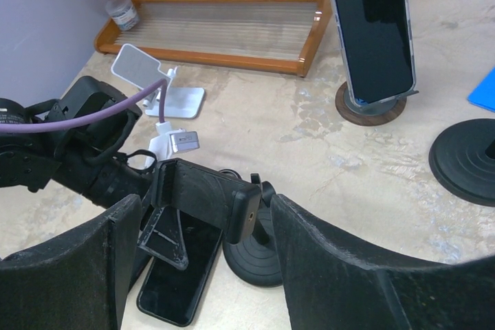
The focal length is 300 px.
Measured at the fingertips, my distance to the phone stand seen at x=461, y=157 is 36.0 cm.
